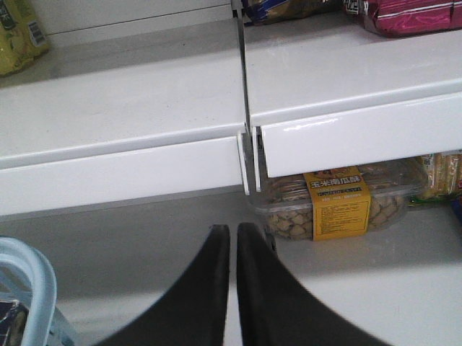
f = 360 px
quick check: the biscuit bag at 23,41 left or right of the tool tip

Should be left.

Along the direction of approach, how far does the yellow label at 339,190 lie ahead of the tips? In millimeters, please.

About 306mm, forward only.

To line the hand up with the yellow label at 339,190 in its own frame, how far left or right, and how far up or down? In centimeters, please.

It's 14.1cm to the right and 12.7cm down in the gripper's frame.

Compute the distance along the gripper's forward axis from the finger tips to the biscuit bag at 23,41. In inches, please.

14.1in in the pointing direction.

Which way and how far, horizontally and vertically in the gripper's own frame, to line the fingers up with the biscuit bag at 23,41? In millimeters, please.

Aligning the claw with the biscuit bag at 23,41 in the gripper frame takes 243mm to the left and 49mm up.

